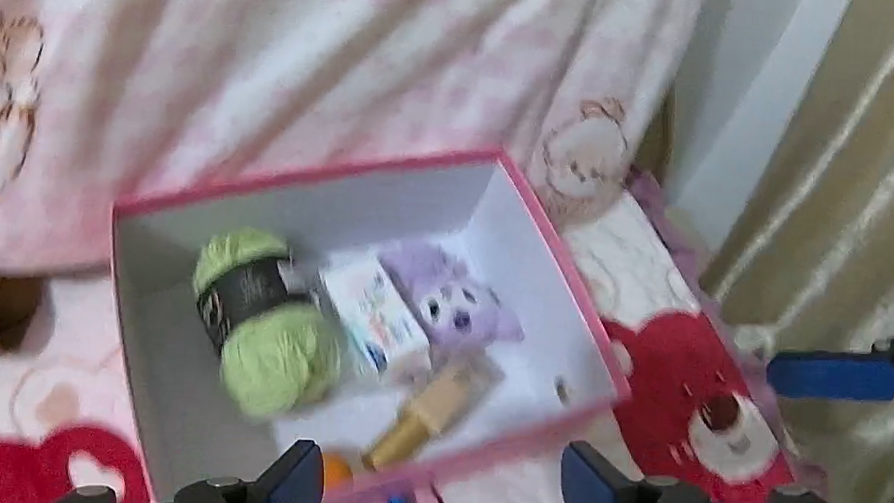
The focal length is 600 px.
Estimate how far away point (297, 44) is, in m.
0.340
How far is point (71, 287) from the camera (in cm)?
40.1
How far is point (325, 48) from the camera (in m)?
0.347
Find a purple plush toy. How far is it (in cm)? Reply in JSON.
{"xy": [463, 315], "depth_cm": 43.6}
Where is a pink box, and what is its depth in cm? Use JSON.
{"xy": [471, 203], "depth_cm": 47.6}
